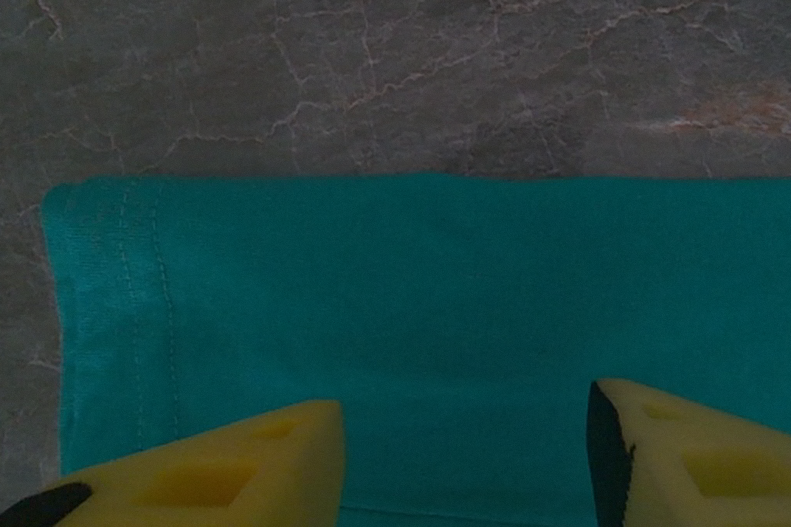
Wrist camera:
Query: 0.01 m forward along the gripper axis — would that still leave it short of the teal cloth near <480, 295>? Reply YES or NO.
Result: YES
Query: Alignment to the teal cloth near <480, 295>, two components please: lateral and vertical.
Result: Right 0.003 m and up 0.003 m
